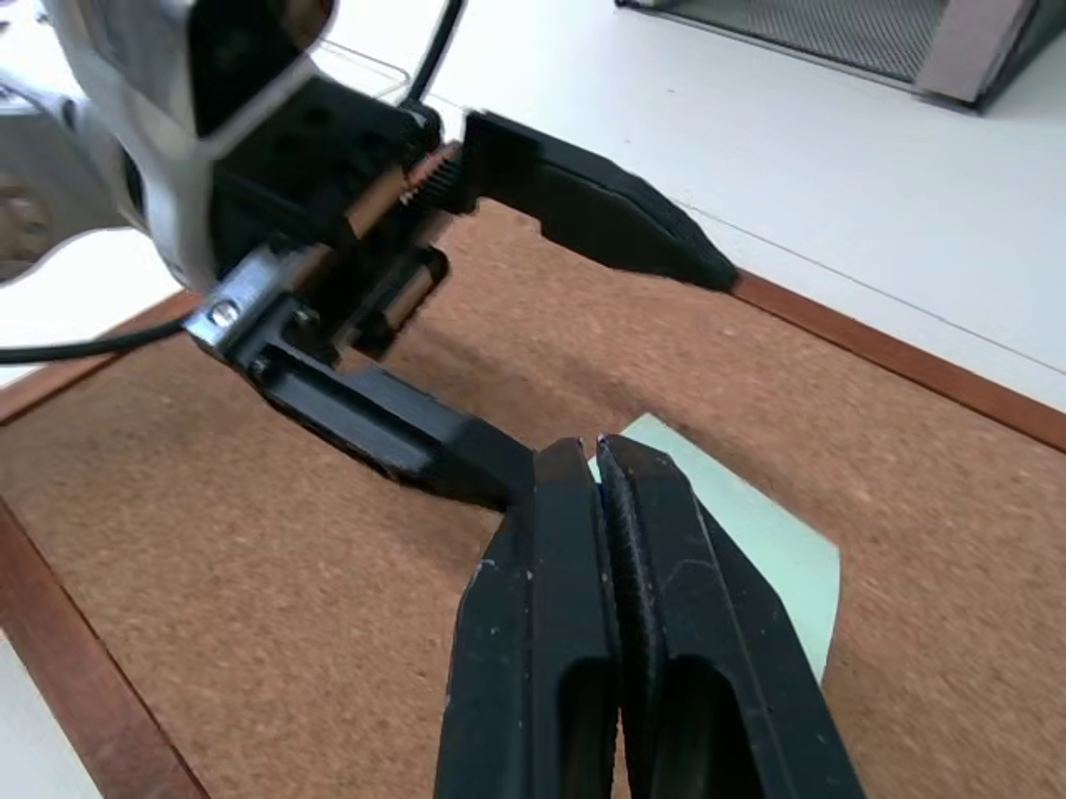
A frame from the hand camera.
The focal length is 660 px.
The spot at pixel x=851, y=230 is 0 cm above the work surface.
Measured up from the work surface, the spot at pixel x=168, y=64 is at 17 cm.
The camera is 21 cm above the work surface.
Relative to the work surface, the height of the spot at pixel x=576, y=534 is 15 cm.
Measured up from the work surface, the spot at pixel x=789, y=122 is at 0 cm.
